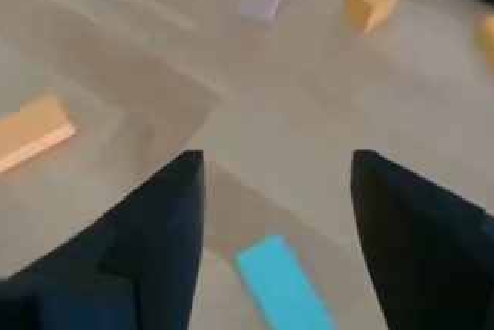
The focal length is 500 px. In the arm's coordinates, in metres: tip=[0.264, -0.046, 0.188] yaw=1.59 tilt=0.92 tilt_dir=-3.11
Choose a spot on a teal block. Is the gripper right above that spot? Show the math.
Teal block: at (284, 289)
Spot straight below the gripper: (261, 317)
Offset right in the image ≈ 0.012 m
Offset up in the image ≈ 0.014 m
Image right, in the arm's axes = (cos(yaw), sin(yaw)) = (cos(1.59), sin(1.59)) = (-0.019, 1.000)
Image up, in the arm's axes = (-sin(yaw), cos(yaw)) = (-1.000, -0.019)
Move = offset right * image right + offset up * image up = 0.012 * (-0.019, 1.000) + 0.014 * (-1.000, -0.019) = (-0.014, 0.012) m
New position = tip + move = (0.264, -0.046) + (-0.014, 0.012) = (0.250, -0.034) m
Distance to move = sqrt((-0.014)^2 + 0.012^2) = 0.018 m
Lined up (within 0.02 m)? 0.018 < 0.02, so yes
